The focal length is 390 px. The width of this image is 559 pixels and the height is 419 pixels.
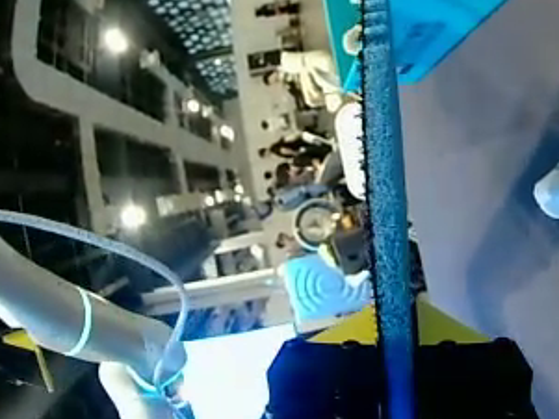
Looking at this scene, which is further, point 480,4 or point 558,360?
point 558,360

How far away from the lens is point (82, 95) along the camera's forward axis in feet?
20.14

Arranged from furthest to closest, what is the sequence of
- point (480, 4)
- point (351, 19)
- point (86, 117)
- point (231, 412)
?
point (86, 117) > point (231, 412) > point (351, 19) > point (480, 4)

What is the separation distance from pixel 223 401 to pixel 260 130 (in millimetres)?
5961

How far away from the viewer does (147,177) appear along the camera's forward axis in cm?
773.7

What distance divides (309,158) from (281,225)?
1460 millimetres

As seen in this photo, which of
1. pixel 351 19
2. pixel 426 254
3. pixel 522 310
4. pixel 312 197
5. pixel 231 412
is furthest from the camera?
pixel 312 197

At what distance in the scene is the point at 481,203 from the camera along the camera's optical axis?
0.51 metres

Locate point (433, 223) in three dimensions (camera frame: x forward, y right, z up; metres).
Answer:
(0.742, 0.307, -0.032)

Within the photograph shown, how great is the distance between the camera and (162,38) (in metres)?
7.58

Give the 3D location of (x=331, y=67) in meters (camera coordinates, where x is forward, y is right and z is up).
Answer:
(2.576, 0.333, 0.982)

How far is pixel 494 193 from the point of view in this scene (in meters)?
0.46

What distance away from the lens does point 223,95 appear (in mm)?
7914

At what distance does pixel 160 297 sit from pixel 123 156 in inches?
106.67

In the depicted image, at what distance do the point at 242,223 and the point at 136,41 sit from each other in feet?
14.14

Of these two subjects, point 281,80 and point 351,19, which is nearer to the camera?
point 351,19

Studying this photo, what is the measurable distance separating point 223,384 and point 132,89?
6.88m

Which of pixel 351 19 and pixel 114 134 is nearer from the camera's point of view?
pixel 351 19

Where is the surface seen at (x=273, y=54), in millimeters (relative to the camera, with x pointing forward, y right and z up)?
(7064, -214, 2899)

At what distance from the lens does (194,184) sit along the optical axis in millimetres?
7984

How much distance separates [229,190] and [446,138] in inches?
295.36

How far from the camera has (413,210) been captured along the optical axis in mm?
872

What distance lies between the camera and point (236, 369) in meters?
1.89
